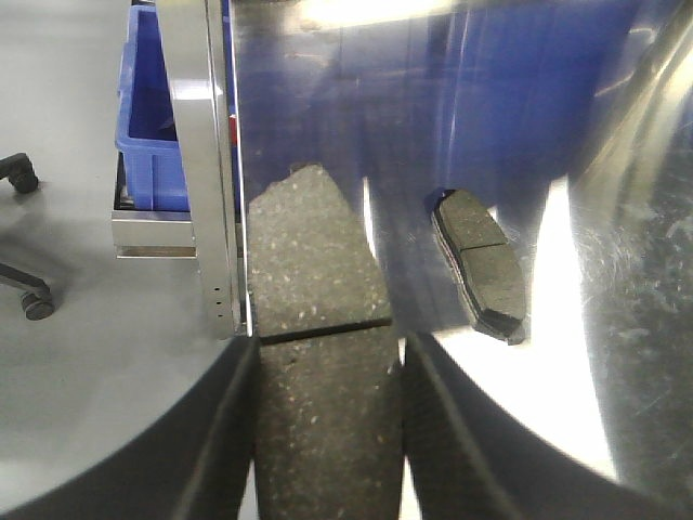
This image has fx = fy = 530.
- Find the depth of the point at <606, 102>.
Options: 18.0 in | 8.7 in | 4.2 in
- 18.0 in
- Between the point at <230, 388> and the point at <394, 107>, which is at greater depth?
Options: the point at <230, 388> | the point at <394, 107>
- the point at <394, 107>
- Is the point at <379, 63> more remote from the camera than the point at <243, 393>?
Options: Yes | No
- Yes
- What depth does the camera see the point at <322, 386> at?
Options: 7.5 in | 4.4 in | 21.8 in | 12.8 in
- 4.4 in
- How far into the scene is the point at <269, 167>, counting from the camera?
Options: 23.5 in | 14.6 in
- 14.6 in
